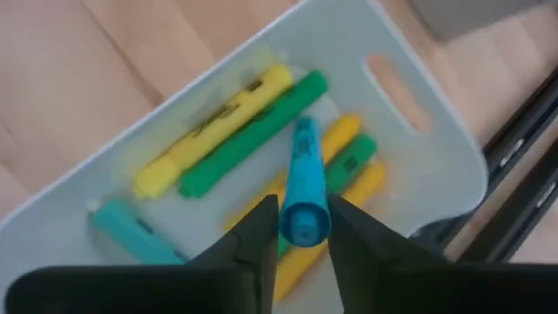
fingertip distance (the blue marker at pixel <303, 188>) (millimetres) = 12
